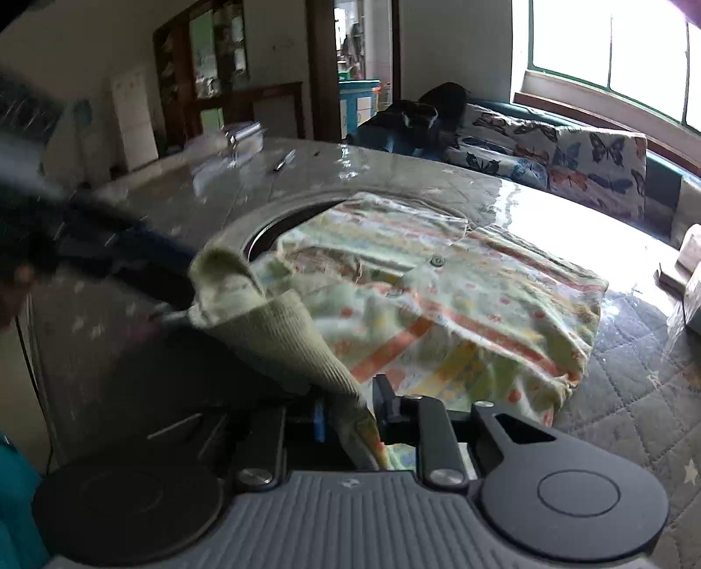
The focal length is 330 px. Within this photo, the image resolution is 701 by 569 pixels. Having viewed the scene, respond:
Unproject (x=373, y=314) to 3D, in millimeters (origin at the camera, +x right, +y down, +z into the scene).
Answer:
(15, 8, 227)

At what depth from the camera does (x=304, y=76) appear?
2.322m

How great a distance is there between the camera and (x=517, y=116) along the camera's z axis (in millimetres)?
1507

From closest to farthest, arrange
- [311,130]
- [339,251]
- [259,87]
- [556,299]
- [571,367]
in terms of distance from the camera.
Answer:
[571,367], [556,299], [339,251], [259,87], [311,130]

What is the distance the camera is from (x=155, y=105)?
11.437ft

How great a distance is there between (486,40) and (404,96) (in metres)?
0.754

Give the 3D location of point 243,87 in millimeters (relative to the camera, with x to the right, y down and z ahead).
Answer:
(-1063, -2130, 2562)

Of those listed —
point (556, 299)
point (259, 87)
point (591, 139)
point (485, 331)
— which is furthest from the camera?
point (259, 87)

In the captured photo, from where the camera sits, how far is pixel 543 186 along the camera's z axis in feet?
4.493

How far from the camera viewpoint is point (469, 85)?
5.400 ft

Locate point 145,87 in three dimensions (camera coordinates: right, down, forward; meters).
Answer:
(-2.840, -2.973, 3.055)

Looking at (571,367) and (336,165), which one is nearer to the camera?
(571,367)

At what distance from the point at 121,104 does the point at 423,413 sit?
16.191ft

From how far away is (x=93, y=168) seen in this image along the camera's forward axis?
3.180 meters

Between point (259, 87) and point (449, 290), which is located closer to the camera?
point (449, 290)

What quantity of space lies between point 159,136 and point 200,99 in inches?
75.10

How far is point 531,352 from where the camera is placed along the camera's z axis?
0.209 m

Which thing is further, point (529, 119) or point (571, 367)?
point (529, 119)

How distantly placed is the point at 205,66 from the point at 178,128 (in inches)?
39.11

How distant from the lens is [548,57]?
1.661m

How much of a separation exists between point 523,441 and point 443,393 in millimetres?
121

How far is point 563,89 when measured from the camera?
1650 mm

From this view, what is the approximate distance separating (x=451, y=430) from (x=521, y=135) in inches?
75.29
